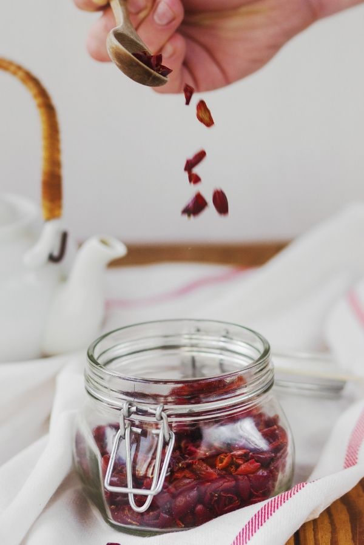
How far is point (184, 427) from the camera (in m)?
0.586
